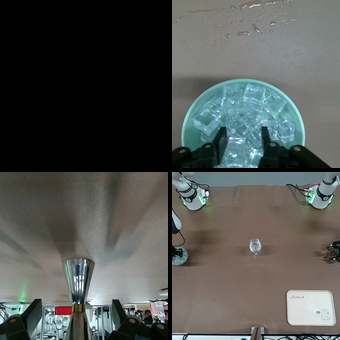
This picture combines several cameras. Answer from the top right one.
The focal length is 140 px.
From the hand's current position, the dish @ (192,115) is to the left.
